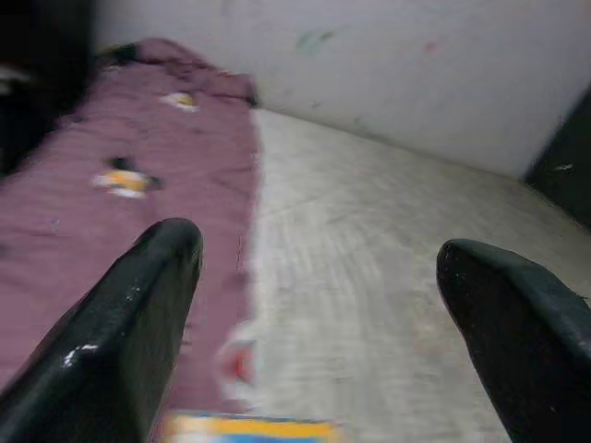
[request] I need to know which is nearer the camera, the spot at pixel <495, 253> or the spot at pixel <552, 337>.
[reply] spot at pixel <552, 337>
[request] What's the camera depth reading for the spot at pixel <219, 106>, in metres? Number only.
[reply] 1.112
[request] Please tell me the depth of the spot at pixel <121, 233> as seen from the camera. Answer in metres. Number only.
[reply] 0.576
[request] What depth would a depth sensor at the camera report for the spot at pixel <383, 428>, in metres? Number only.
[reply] 0.467
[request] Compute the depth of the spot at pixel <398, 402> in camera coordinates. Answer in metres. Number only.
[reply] 0.504
